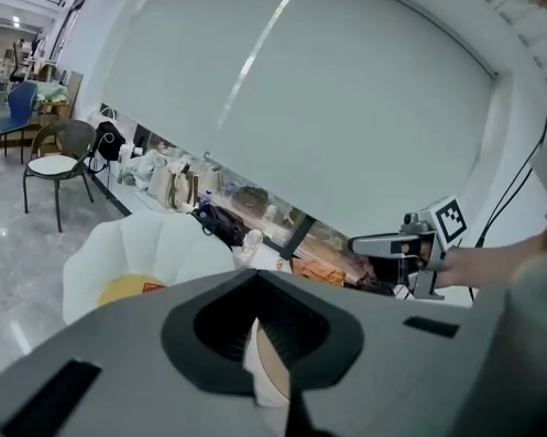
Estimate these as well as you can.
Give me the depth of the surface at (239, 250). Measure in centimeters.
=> 105.1 centimeters.
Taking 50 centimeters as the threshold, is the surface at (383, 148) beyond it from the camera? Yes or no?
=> yes
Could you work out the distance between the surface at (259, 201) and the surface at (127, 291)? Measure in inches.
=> About 48.8 inches apart.
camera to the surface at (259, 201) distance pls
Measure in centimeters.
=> Maybe 158.3 centimeters.
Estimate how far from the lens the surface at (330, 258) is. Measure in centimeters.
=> Somewhere near 144.4 centimeters.
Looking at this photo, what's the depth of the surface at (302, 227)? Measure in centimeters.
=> 114.1 centimeters or so.
